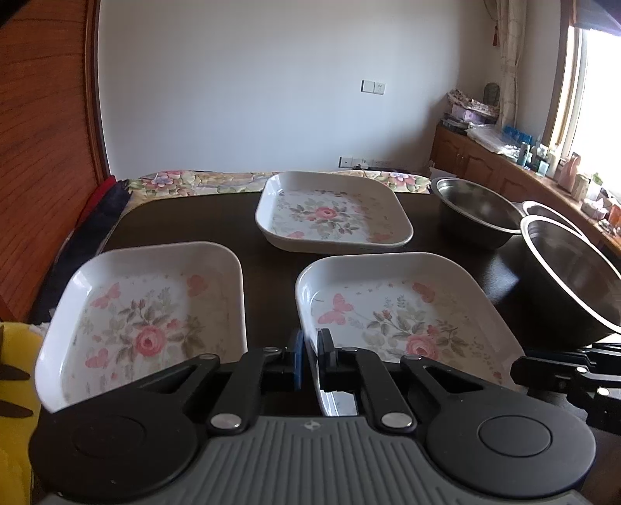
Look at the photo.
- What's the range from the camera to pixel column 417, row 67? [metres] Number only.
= 1.56
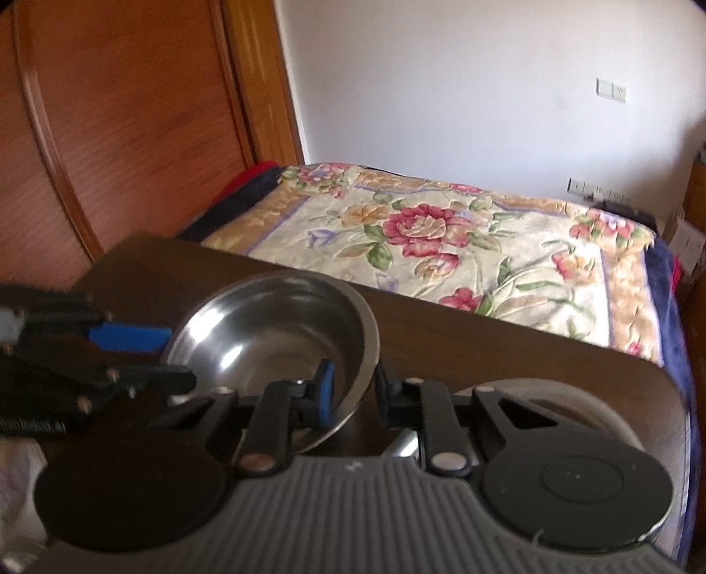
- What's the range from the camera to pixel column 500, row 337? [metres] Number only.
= 0.20
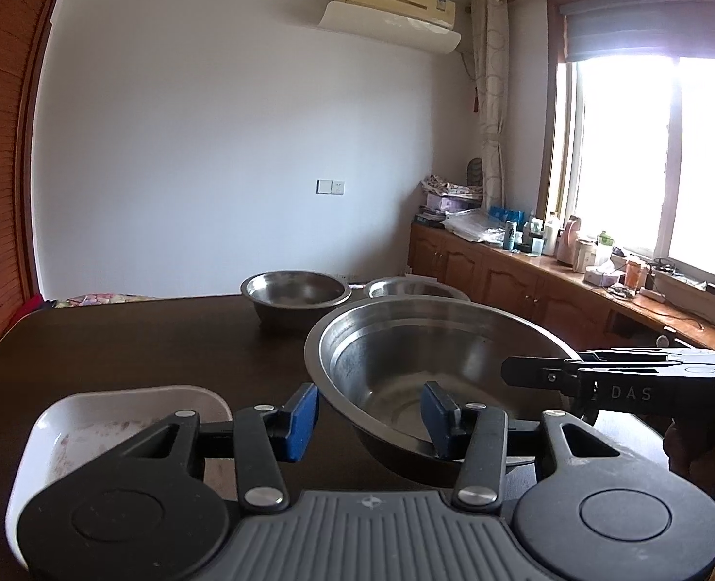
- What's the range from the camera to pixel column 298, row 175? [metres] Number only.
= 2.01
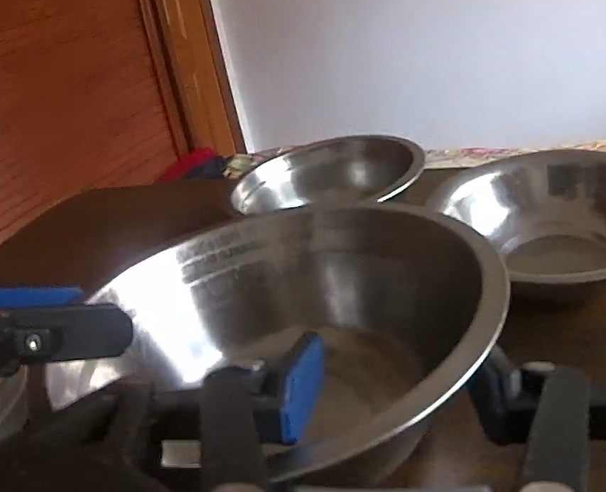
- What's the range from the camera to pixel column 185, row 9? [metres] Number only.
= 2.02
